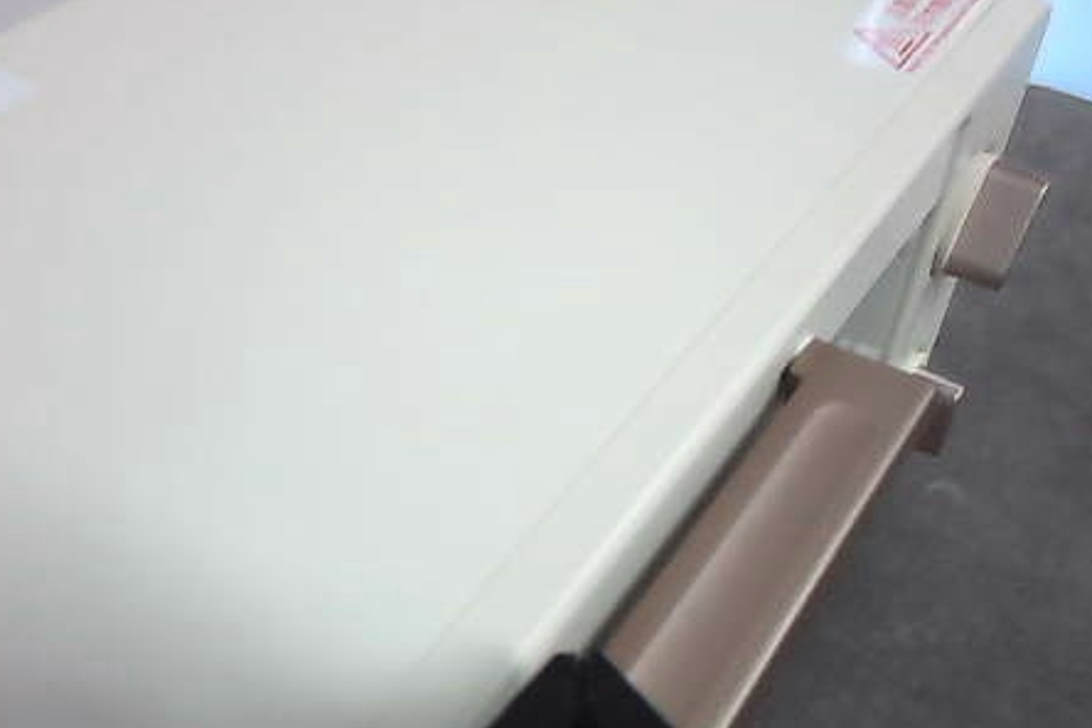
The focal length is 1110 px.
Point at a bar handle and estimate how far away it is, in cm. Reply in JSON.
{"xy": [768, 542], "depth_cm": 18.8}
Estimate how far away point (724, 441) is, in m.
0.197
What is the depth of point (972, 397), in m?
0.487
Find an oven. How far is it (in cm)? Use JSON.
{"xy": [389, 318], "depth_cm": 20.3}
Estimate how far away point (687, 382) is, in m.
0.195
